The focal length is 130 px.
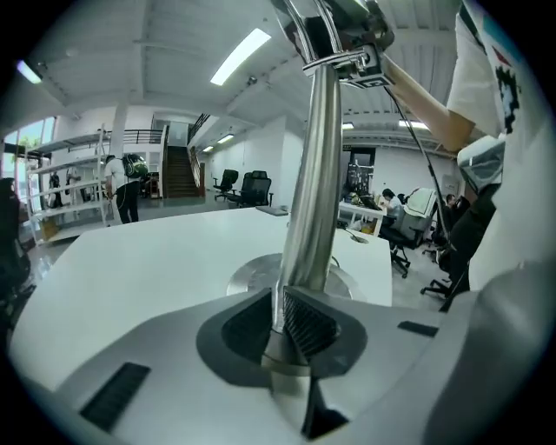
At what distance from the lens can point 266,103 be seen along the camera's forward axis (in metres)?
2.620

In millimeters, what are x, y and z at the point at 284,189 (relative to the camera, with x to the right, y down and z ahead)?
(194, -970, 3846)

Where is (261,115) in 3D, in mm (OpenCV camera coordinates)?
(-465, -3118, 3188)

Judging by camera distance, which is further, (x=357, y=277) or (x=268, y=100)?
(x=268, y=100)

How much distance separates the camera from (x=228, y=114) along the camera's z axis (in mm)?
2795

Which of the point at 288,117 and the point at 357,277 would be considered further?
the point at 288,117

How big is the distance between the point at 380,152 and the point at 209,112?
556.5cm

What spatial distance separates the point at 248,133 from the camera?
13.541 ft

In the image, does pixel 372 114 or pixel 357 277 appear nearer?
pixel 357 277

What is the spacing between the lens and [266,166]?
152.12 inches

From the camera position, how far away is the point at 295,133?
11.587 ft

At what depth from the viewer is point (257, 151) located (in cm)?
400.6

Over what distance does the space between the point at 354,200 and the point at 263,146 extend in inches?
130.31

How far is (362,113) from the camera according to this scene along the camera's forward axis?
240.4cm

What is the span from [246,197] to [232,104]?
2413 mm

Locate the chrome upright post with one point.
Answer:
(309, 174)

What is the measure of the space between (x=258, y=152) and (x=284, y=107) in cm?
162.0

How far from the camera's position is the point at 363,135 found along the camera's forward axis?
334.9 centimetres
